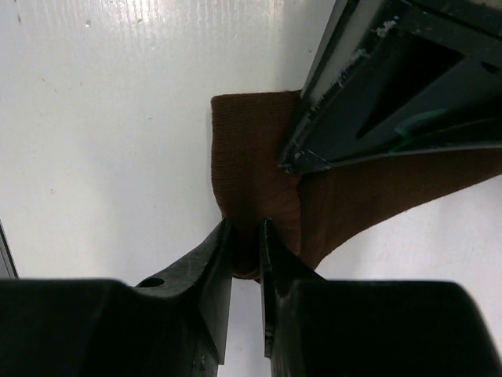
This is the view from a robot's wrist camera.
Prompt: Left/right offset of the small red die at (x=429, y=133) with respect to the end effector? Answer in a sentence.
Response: I don't see a small red die.

Prompt: Locate a dark brown sock and estimate the distance from the camera (centimetres).
Response: (x=255, y=149), 13.6 centimetres

